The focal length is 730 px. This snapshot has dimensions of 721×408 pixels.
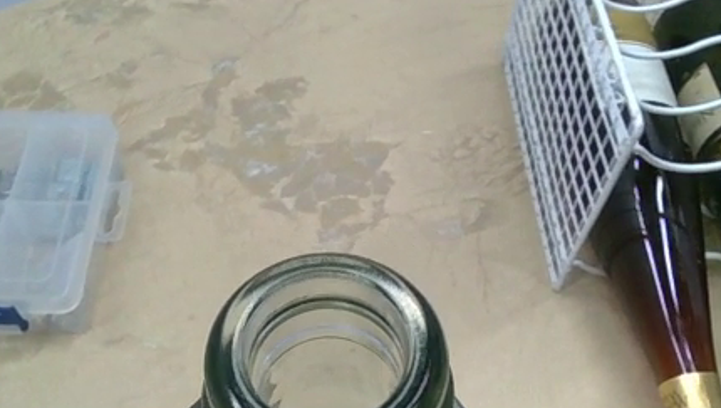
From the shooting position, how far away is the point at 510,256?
453 millimetres

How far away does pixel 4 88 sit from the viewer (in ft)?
1.73

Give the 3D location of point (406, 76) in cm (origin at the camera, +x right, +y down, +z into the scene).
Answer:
(3.4, -9.3, 54.6)

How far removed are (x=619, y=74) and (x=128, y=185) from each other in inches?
12.09

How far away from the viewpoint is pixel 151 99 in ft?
1.72

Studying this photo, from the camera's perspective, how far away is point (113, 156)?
17.66 inches

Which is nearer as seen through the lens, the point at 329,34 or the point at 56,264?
the point at 56,264

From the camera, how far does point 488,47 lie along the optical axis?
567mm

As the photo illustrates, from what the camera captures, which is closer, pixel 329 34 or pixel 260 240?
pixel 260 240

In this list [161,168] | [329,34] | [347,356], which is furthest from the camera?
[329,34]

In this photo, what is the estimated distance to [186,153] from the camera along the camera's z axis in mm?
494

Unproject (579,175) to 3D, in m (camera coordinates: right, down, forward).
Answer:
(0.118, -0.015, 0.392)

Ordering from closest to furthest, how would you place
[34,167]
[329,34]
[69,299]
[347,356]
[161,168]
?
[347,356]
[69,299]
[34,167]
[161,168]
[329,34]

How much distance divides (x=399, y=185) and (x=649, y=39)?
7.06 inches

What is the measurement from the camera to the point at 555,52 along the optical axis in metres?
0.43

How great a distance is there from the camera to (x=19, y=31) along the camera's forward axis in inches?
22.12

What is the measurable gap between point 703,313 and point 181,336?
0.941 ft

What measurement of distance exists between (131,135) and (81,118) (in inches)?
1.98

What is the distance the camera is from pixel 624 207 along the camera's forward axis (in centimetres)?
40.2

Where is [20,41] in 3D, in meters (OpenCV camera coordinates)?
(-0.253, -0.120, 0.555)

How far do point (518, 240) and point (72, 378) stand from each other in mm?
278

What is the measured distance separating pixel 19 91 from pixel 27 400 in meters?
0.24
